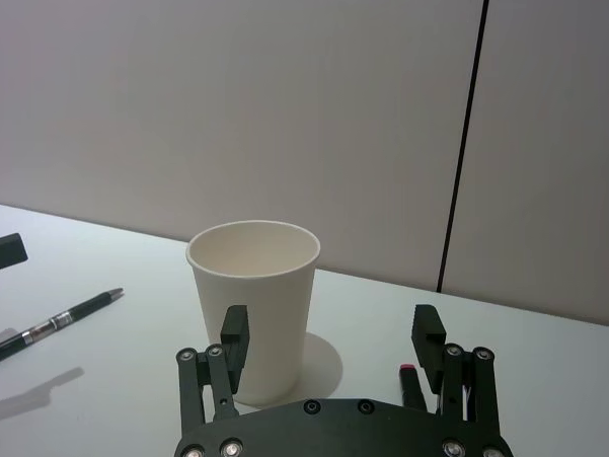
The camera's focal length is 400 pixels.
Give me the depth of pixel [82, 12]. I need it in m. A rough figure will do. From the viewpoint of this photo, pixel [82, 12] is 0.46 m away.
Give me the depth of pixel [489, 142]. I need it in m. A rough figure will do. From the viewpoint of this photo, pixel [489, 142] is 0.36 m away.
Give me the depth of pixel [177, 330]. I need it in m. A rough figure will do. From the viewpoint of this photo, pixel [177, 330] is 0.36 m away.
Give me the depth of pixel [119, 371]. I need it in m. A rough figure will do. From the viewpoint of this photo, pixel [119, 371] is 0.31 m away.
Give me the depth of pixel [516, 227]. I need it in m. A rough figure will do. From the viewpoint of this photo, pixel [516, 227] is 0.38 m away.
